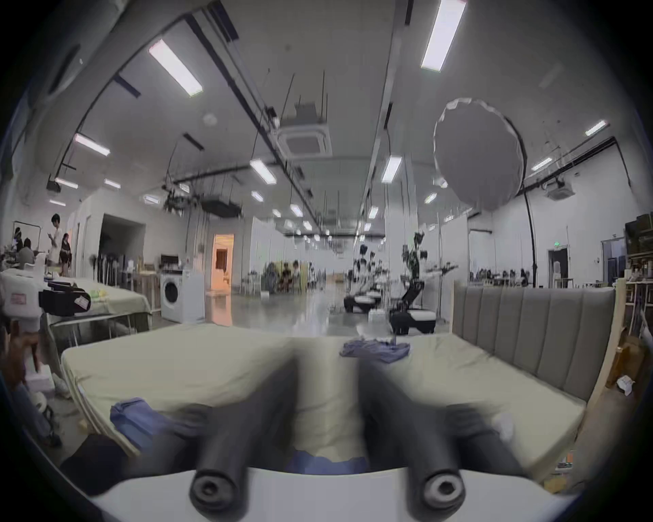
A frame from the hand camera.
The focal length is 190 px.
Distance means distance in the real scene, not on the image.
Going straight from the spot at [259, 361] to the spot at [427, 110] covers 624cm.
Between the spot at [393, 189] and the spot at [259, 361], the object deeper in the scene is the spot at [393, 189].
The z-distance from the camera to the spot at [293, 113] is 445cm.
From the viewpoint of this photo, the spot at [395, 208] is 643cm away.
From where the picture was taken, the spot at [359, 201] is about 901cm away.
